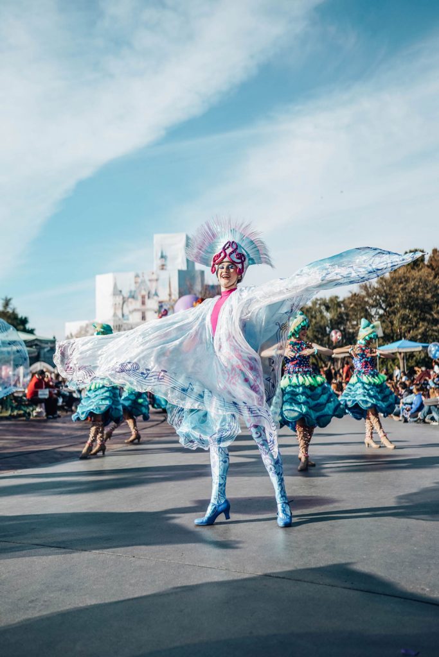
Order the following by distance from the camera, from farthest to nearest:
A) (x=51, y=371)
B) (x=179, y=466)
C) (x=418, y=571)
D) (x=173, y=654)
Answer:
(x=51, y=371) > (x=179, y=466) > (x=418, y=571) > (x=173, y=654)

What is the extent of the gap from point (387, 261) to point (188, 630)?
2.54 m

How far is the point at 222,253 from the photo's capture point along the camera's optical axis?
15.4 feet

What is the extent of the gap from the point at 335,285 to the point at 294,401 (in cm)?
318

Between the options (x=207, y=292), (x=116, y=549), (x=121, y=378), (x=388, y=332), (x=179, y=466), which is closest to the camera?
(x=116, y=549)

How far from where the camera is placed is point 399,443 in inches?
382

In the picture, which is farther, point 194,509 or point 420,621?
point 194,509

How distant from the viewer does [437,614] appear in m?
2.65

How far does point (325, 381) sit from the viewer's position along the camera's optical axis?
734cm

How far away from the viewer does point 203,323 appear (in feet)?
15.1

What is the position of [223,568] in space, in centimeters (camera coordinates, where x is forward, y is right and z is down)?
(337, 3, 137)

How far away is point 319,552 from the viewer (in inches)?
144

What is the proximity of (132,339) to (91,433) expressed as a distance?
175 inches

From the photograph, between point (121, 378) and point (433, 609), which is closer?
point (433, 609)

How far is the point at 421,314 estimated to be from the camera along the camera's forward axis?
109ft

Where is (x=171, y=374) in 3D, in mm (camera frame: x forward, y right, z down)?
(4527, -363, 351)

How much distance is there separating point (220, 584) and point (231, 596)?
0.63ft

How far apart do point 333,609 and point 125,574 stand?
1205 millimetres

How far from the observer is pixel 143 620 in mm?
2684

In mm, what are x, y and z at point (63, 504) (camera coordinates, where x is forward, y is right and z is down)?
(5414, -1420, 1611)

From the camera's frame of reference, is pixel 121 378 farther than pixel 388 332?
No

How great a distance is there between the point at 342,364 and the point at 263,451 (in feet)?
103

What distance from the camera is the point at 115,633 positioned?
101 inches
